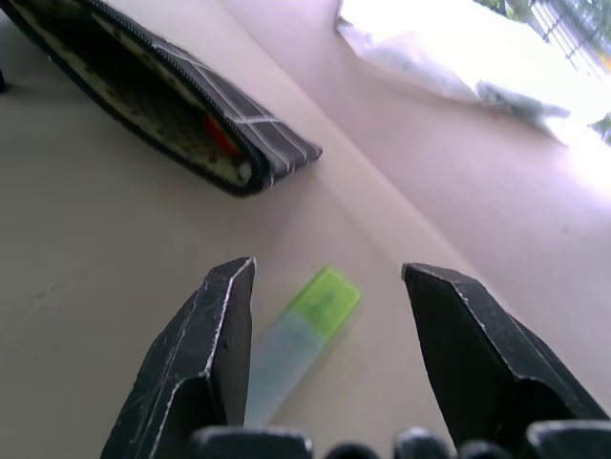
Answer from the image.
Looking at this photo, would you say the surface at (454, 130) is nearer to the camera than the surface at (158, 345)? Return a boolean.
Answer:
false
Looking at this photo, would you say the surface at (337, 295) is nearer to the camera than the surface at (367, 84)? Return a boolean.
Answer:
true
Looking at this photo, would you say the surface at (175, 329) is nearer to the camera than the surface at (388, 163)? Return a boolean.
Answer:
true
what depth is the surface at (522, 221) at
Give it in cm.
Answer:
28 cm
